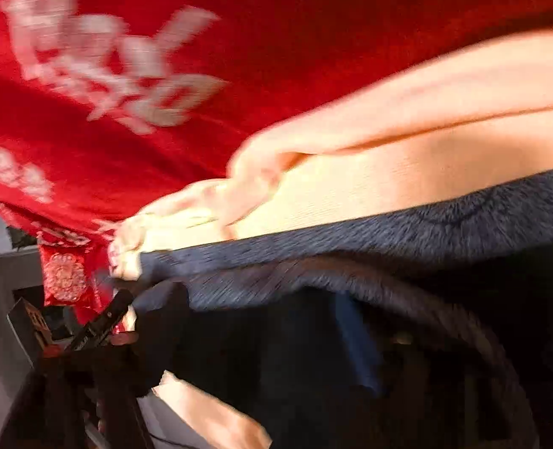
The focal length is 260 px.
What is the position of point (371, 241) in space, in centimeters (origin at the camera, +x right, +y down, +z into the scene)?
(4.5, 0.8, 11.8)

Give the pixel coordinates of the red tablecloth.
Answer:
(225,37)

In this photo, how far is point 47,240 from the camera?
1.07m

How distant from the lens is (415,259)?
10.3 centimetres

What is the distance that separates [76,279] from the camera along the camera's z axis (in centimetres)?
115.4

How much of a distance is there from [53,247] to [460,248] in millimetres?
1686

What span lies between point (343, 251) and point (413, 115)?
7.4cm

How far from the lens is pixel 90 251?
40.79 inches

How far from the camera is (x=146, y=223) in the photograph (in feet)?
1.05

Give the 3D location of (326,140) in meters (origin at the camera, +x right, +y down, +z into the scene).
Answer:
(0.025, -0.042, 0.124)

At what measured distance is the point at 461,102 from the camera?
7.7cm

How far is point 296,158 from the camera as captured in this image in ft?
0.49

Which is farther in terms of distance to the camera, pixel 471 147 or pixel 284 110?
pixel 284 110

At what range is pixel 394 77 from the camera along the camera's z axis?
3.60 inches

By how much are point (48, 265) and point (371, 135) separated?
5.513 feet

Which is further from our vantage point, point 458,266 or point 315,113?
point 315,113
